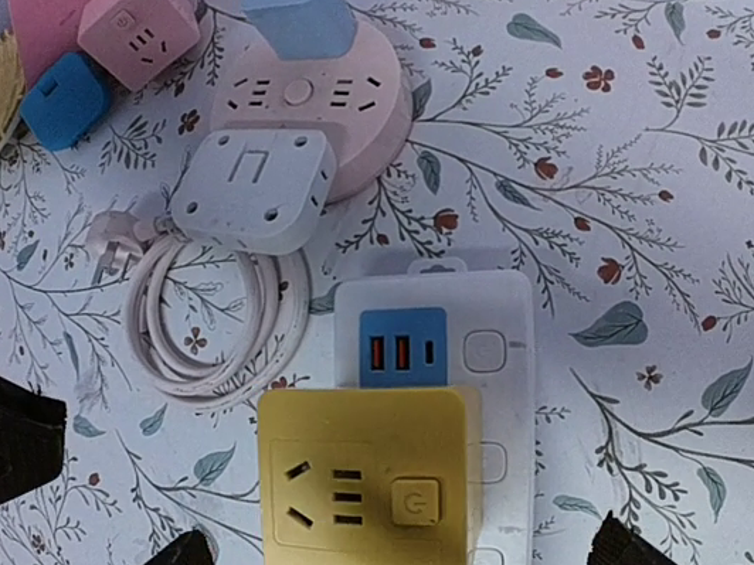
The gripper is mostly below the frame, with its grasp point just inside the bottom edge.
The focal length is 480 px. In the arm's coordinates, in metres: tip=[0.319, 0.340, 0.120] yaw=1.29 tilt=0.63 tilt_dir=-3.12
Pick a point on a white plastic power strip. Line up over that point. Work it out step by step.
White plastic power strip: pixel (501, 350)
Spot straight below the gripper: (421, 531)
Offset right in the image ≈ 0.021 m
Offset up in the image ≈ 0.051 m
Image right, in the arm's axes = (cos(yaw), sin(yaw)) = (cos(1.29), sin(1.29)) = (0.277, 0.961)
Image up, in the arm's axes = (-sin(yaw), cos(yaw)) = (-0.961, 0.277)
Move = offset right · image right + offset up · image up = 0.021 · (0.277, 0.961) + 0.051 · (-0.961, 0.277) = (-0.043, 0.034) m
Goal = tip + move = (0.319, 0.340) + (-0.043, 0.034) = (0.276, 0.374) m
Length of the move = √((-0.043)² + 0.034²) = 0.055 m
Lined up before the move (within 0.02 m)? 0.055 ≥ 0.02, so no
